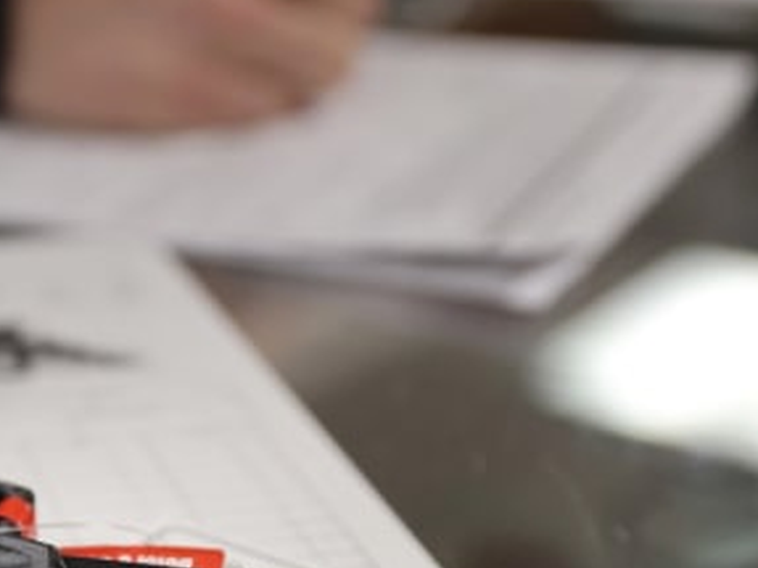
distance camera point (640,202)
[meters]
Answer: It's roughly 0.697 meters from the lens.
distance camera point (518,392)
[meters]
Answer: It's roughly 0.596 meters from the lens.
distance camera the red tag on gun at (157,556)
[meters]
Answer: It's roughly 0.508 meters from the lens.
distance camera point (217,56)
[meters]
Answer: It's roughly 0.762 meters from the lens.
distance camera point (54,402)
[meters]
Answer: It's roughly 0.582 meters from the lens.
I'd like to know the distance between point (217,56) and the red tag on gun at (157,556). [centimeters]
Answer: I'd say 28.5 centimeters.
